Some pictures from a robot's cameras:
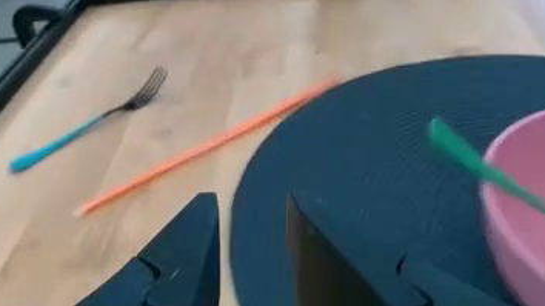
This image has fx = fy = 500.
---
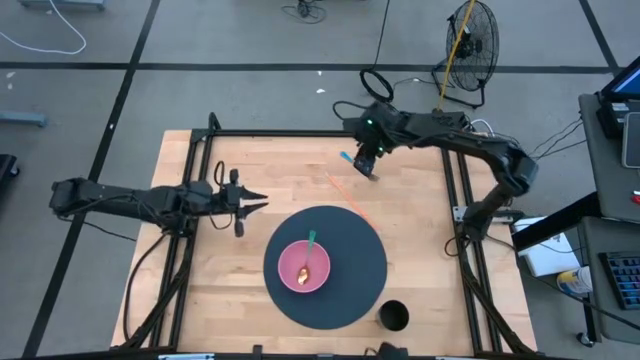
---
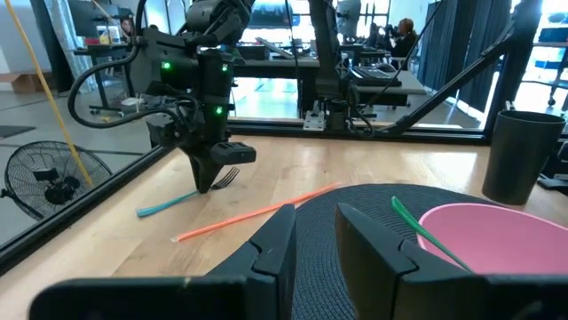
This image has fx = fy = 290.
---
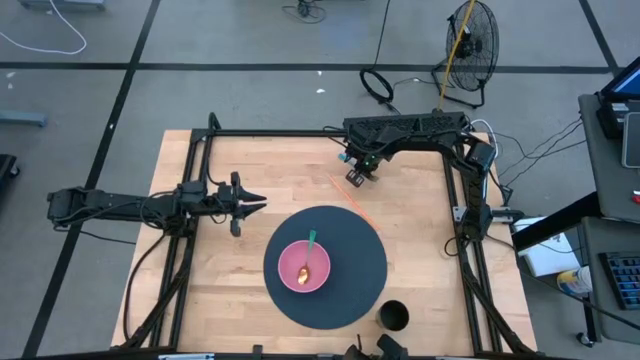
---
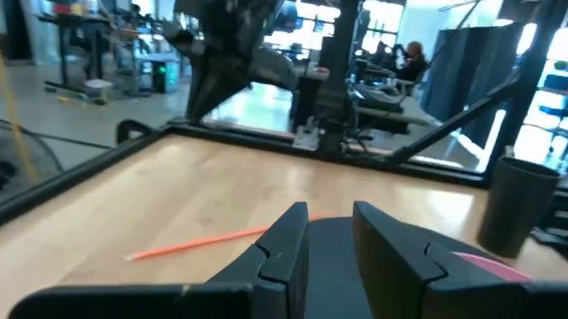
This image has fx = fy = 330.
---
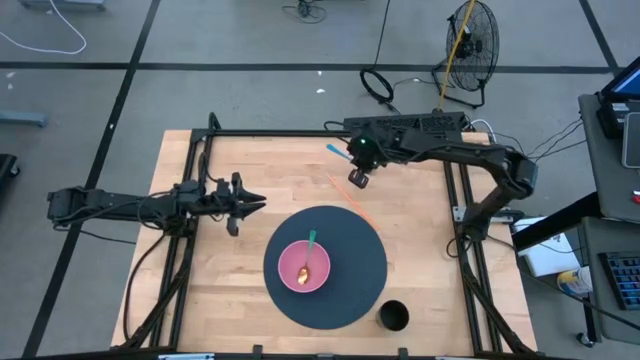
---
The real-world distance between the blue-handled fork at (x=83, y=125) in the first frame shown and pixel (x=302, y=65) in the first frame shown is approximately 225 mm.
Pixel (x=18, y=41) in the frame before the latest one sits 5143 mm from the camera.
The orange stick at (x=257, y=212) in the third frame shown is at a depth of 414 mm.
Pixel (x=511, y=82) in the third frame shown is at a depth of 611 mm.
